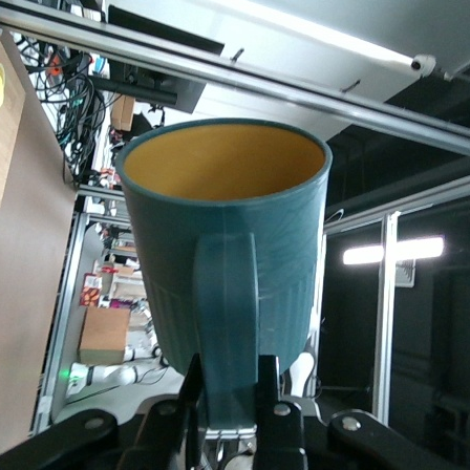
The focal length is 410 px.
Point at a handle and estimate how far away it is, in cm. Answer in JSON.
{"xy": [225, 270], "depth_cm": 10.9}
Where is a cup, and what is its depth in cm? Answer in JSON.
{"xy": [225, 192], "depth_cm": 19.0}
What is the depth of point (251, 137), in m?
0.181
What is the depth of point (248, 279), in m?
0.109
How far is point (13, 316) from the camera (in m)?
1.034
